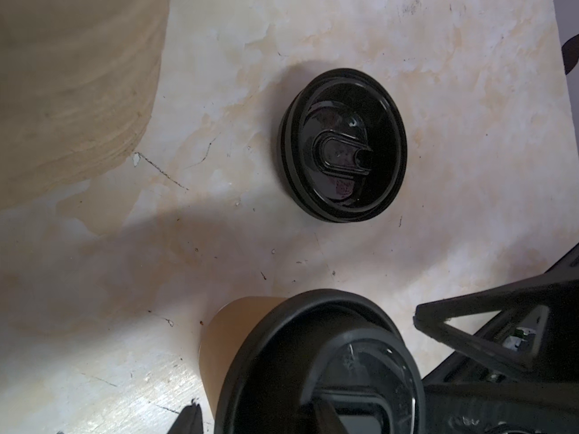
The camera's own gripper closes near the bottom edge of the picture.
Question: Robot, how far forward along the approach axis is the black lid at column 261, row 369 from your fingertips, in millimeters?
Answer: 13

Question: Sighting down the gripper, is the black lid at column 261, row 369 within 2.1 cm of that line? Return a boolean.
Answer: True

